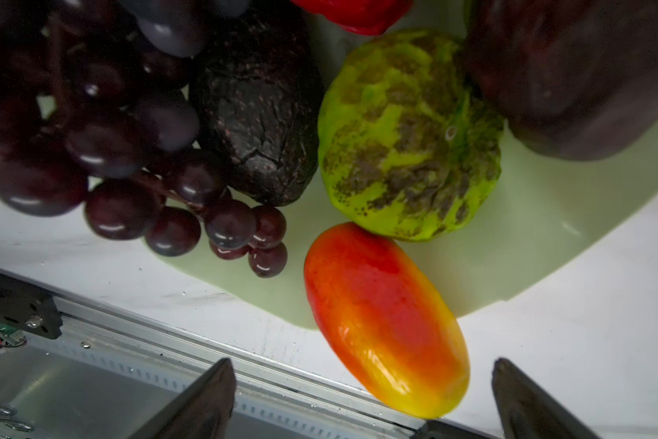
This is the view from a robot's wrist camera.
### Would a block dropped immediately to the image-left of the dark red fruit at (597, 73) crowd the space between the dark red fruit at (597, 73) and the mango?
Yes.

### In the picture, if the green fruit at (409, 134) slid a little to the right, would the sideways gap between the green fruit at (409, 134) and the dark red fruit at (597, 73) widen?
No.

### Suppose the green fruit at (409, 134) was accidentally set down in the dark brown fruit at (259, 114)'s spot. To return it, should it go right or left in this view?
Right.

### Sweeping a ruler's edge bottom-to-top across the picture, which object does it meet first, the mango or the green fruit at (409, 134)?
The mango.

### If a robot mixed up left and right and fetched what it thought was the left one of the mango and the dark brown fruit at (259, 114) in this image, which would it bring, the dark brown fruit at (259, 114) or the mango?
The mango.

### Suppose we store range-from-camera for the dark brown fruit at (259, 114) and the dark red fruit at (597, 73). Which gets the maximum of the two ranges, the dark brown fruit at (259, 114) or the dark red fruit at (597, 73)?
The dark brown fruit.

